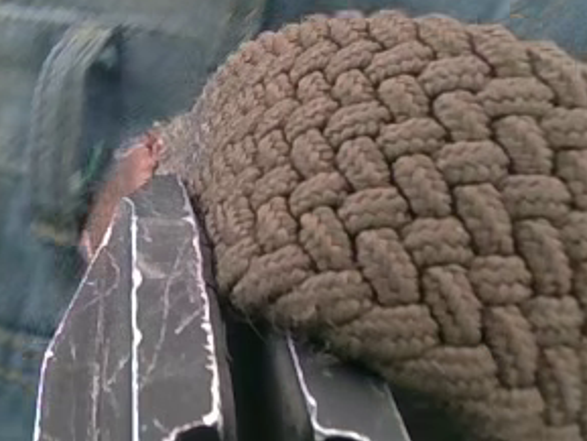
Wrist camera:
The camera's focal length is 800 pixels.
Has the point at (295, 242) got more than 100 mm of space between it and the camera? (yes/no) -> no
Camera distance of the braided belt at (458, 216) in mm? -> 69 mm
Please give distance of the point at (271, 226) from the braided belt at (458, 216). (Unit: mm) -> 15 mm
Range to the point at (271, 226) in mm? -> 71 mm
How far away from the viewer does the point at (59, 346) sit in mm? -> 70 mm
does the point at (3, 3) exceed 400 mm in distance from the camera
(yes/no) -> no
